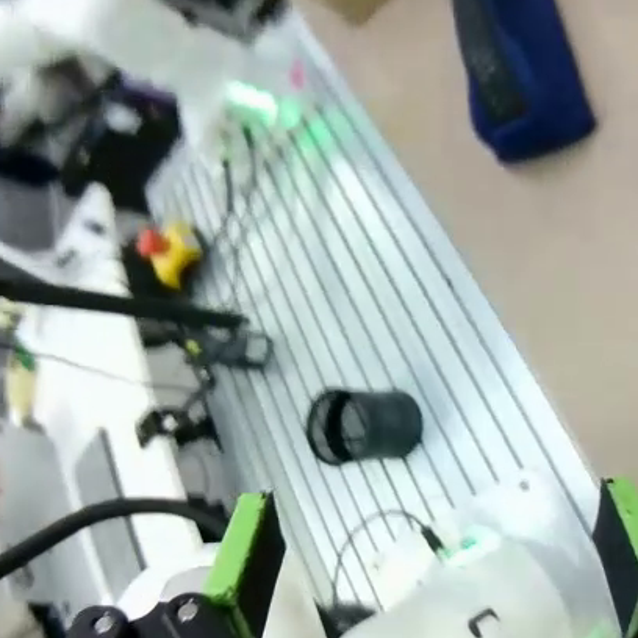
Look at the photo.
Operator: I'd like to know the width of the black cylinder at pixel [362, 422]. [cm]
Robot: 6.9 cm
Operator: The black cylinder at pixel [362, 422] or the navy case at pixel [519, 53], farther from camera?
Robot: the black cylinder
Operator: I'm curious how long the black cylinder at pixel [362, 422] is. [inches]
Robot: 4.9 in
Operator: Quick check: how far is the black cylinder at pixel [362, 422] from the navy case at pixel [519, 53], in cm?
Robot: 37.0 cm
